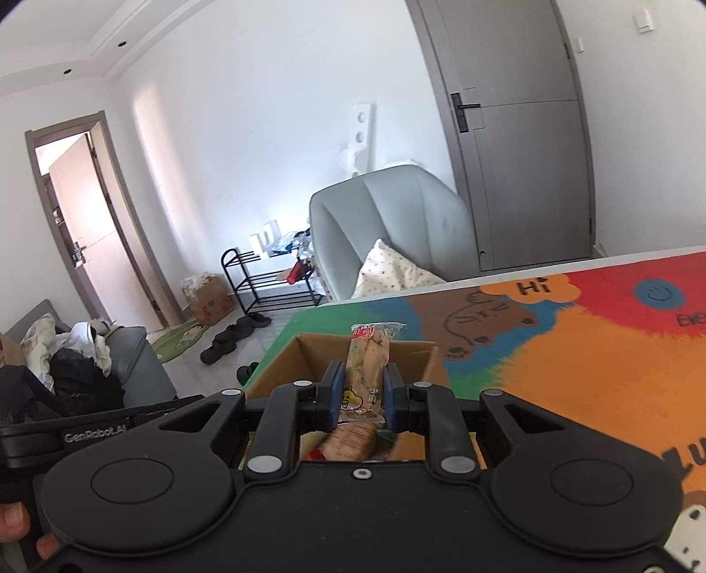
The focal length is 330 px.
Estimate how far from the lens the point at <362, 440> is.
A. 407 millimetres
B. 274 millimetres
B

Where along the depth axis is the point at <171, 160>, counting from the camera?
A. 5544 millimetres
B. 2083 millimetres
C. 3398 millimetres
B

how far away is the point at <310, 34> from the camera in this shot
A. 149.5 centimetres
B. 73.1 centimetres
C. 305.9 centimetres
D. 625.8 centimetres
A

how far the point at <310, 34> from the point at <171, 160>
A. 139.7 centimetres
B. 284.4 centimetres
A

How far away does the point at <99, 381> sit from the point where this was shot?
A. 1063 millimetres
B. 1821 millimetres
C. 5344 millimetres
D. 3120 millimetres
A

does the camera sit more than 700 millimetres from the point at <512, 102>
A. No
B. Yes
B

